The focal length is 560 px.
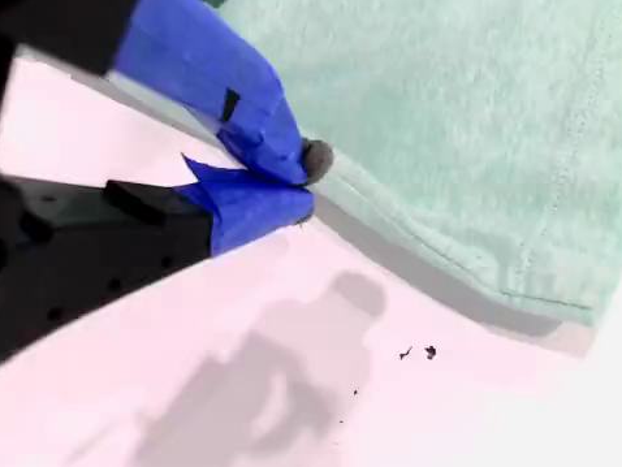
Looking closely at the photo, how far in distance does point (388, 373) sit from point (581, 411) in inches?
1.75

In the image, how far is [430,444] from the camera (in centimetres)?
13.3

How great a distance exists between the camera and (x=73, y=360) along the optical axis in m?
0.189

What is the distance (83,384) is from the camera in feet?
0.605

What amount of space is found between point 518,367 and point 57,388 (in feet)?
0.463

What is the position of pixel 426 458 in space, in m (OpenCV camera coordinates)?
(0.027, 0.058, 0.133)

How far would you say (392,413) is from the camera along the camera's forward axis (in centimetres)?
13.9

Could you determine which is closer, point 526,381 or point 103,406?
point 526,381

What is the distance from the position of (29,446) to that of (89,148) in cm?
10.8

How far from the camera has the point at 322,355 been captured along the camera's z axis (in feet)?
0.496

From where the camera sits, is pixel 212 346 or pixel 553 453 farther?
pixel 212 346

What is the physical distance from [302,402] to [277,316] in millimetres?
26

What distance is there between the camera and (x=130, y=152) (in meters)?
0.203

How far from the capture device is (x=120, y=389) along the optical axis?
0.178 metres

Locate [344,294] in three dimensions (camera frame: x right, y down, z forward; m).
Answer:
(0.009, 0.018, 0.153)

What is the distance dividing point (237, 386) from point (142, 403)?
0.105ft

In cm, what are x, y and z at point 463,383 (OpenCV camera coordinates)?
(3.7, 3.9, 13.3)

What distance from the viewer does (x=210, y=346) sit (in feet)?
0.551

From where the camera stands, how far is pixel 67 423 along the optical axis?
183mm

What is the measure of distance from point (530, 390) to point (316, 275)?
0.063 m
